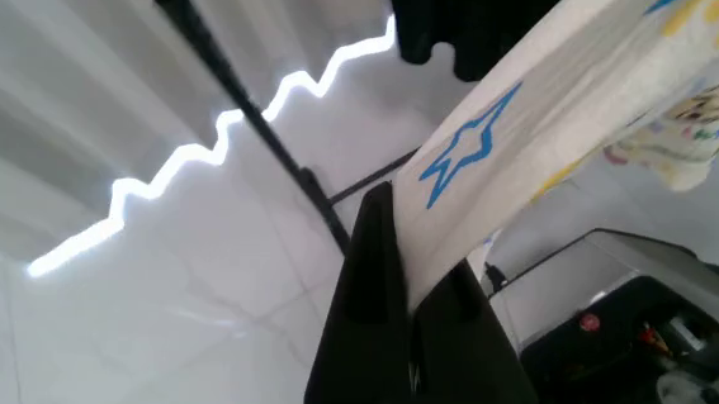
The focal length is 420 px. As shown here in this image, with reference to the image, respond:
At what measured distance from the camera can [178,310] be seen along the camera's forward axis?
107.2 centimetres

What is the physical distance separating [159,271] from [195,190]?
24.3cm

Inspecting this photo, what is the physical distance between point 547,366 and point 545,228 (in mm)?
408

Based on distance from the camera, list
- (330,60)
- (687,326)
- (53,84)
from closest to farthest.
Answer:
1. (687,326)
2. (53,84)
3. (330,60)

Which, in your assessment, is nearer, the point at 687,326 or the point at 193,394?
the point at 687,326

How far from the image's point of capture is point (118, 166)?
1204 millimetres

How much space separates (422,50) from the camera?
0.79 metres

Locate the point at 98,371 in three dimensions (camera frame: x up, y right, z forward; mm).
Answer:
(-438, -672, 1042)

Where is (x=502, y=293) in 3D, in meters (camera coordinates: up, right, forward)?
(-0.161, 0.252, 0.720)

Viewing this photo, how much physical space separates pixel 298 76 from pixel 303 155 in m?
0.26

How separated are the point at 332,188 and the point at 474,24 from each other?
1.933 ft

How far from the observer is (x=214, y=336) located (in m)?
1.04

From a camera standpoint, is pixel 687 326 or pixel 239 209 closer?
pixel 687 326

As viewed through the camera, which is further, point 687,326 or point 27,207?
point 27,207

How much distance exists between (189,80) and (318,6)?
406 millimetres

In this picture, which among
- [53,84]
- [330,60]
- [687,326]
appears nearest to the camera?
[687,326]

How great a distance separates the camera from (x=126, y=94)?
1.06 meters

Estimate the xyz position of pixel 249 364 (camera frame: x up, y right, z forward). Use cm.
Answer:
(-40.0, -27.1, 100.5)

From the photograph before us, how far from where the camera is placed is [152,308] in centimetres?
108.1

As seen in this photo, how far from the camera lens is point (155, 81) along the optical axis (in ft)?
3.50

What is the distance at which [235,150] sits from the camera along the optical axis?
1198 mm

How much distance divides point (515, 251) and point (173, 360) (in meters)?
0.90

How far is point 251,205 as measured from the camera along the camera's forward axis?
1.14 m
